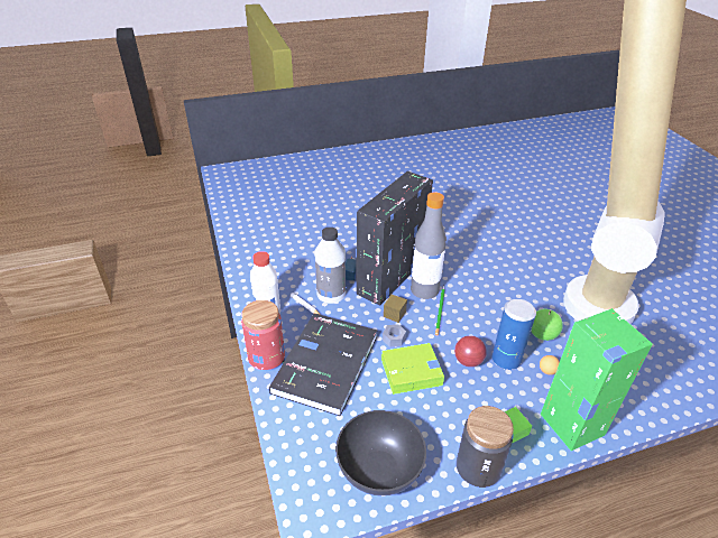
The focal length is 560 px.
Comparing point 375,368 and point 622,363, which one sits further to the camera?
point 375,368

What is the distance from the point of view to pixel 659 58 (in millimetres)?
800

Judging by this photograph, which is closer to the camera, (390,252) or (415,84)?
(390,252)

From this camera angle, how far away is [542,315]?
1.04m

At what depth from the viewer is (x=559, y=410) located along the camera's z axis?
882 mm

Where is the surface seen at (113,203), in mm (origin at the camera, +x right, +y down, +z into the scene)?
(-1171, -314, 2654)

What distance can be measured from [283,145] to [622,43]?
973 millimetres

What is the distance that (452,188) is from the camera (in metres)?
1.48

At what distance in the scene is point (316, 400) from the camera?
36.56 inches

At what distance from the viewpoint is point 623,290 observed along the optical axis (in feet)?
3.45

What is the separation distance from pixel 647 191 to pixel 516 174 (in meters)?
0.63

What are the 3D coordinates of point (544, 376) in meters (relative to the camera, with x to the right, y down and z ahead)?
(0.334, 0.192, 0.998)

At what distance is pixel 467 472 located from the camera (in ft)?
2.69

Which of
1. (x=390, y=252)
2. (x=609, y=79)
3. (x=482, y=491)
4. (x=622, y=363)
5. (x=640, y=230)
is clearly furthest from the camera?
(x=609, y=79)

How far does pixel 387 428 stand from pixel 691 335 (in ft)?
2.11

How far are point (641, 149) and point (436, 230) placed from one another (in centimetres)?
36.3

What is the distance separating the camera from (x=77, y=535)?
4.797 ft
